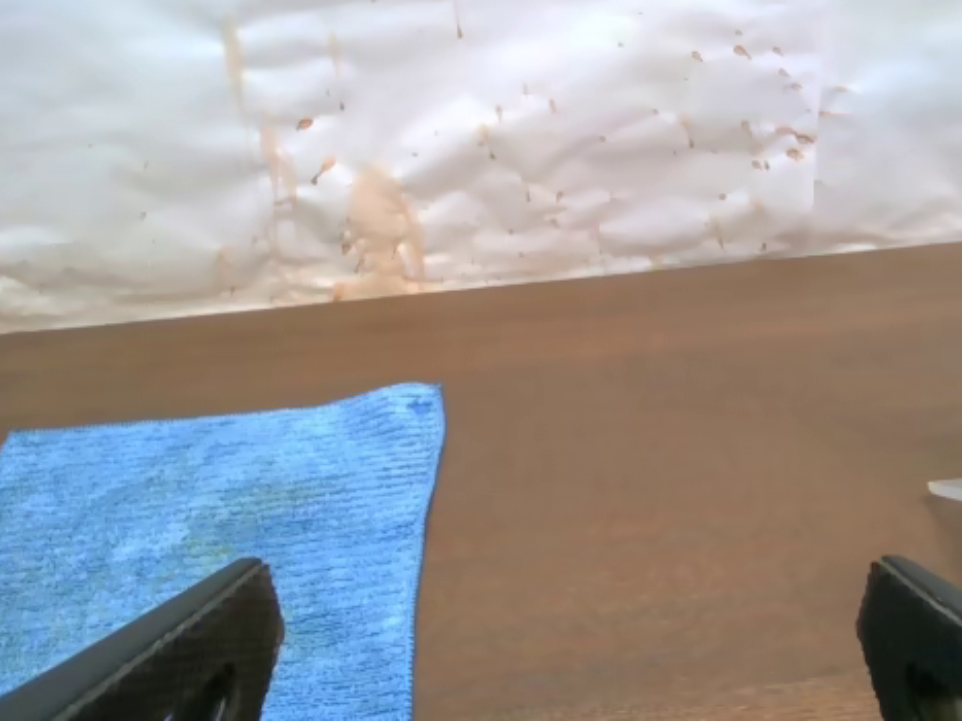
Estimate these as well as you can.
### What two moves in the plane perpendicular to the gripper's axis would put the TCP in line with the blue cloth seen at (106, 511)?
0.275 m left / 0.181 m down

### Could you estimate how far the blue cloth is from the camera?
0.386 m

